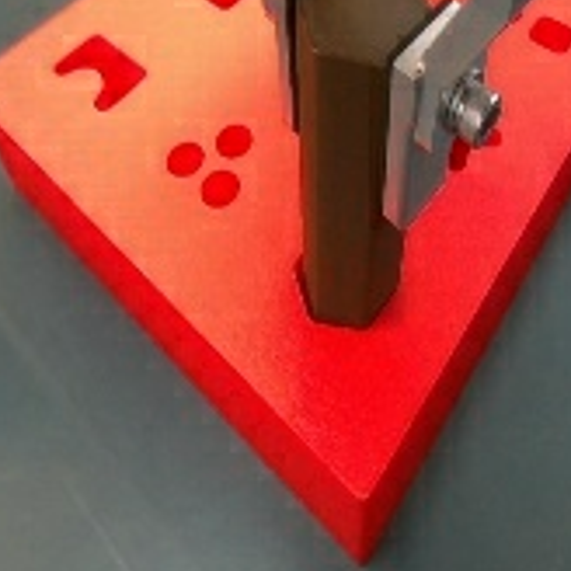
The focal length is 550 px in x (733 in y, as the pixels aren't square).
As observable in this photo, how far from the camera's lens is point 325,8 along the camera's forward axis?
12.7 cm

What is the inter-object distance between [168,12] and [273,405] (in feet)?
0.562

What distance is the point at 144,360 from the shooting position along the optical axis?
0.784 ft

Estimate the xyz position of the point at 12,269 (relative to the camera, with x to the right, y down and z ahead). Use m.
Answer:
(-0.130, -0.006, 0.269)

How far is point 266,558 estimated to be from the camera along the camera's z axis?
0.197 meters

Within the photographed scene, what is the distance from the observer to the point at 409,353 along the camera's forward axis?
172mm

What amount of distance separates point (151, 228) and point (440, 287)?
106 mm

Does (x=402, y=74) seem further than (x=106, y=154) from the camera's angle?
No

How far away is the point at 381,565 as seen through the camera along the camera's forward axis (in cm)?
19.1

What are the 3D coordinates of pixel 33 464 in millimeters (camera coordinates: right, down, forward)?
(-98, 53, 222)

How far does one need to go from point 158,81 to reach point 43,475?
0.430ft

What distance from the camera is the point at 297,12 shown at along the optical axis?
0.435 ft

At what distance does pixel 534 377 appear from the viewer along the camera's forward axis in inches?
8.52

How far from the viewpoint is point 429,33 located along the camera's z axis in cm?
12.0

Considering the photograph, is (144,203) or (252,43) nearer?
(144,203)

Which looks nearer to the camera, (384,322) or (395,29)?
(395,29)

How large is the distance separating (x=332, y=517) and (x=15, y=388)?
14.3 cm

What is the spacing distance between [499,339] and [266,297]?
10.6 cm

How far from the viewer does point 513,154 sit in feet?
0.678

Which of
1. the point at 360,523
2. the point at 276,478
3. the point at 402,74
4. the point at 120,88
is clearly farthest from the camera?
the point at 120,88

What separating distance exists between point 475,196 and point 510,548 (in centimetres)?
9.6

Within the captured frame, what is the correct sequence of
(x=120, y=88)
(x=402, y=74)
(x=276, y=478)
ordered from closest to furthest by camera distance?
1. (x=402, y=74)
2. (x=276, y=478)
3. (x=120, y=88)

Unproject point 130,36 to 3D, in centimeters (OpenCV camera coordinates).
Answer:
(-7.4, -8.9, 26.2)
